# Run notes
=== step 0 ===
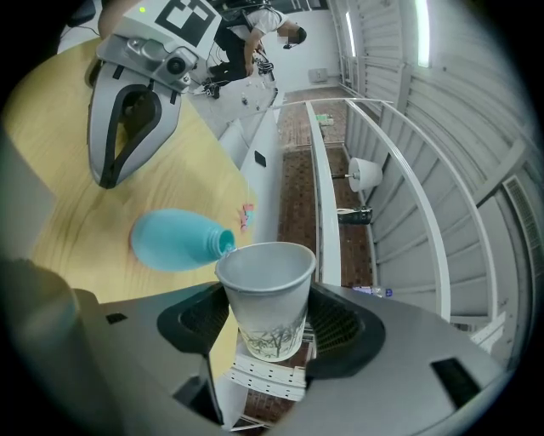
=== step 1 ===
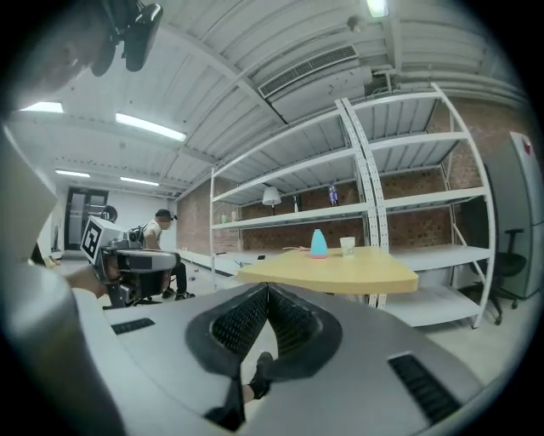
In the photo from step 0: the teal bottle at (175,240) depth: 4 inches
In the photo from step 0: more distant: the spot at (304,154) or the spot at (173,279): The spot at (304,154)
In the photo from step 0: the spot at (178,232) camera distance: 4 inches
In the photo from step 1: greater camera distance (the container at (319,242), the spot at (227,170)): The spot at (227,170)
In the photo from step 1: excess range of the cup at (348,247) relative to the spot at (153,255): 15 inches
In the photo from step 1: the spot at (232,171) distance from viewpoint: 73 inches
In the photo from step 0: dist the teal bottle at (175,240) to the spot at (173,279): 6 inches
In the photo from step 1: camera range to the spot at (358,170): 40 inches
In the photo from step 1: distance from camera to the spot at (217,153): 110 inches
